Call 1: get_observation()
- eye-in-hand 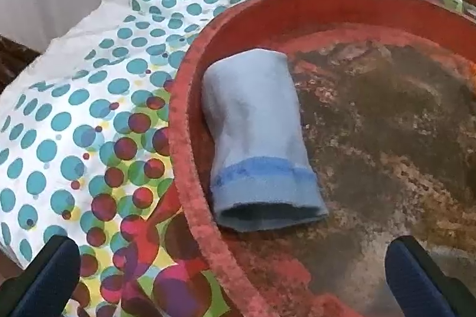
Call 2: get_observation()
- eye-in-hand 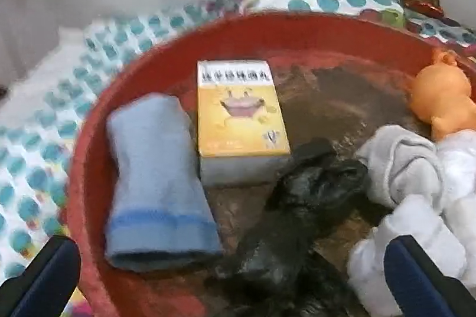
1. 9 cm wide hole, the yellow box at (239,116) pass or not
Yes
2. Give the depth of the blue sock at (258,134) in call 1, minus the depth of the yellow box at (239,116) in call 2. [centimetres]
-6.0 cm
